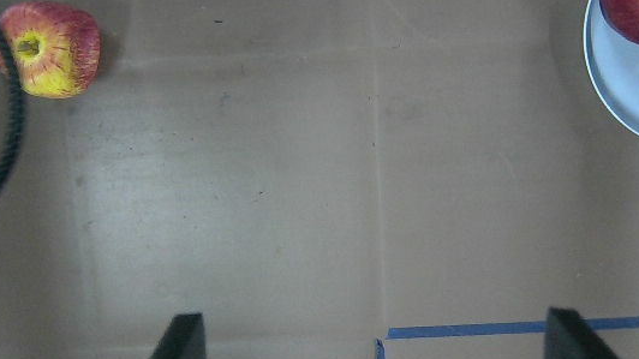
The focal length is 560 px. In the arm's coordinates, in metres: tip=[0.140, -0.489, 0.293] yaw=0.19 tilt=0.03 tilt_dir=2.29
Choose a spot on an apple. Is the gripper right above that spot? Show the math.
Apple: at (54, 39)
Where the gripper would land: (353, 168)
Error right in the picture ≈ -0.203 m
Error up in the picture ≈ 0.103 m
Picture right, in the arm's axes = (cos(yaw), sin(yaw)) = (cos(0.19), sin(0.19)) = (0.982, 0.189)
Picture up, in the arm's axes = (-sin(yaw), cos(yaw)) = (-0.189, 0.982)
Move = error right * picture right + error up * picture up = -0.203 * (0.982, 0.189) + 0.103 * (-0.189, 0.982) = (-0.219, 0.063) m
New position = tip + move = (0.140, -0.489) + (-0.219, 0.063) = (-0.079, -0.426) m
Length of the move = sqrt((-0.219)^2 + 0.063^2) = 0.228 m
Lined up (within 0.02 m)? 0.228 >= 0.02, so no
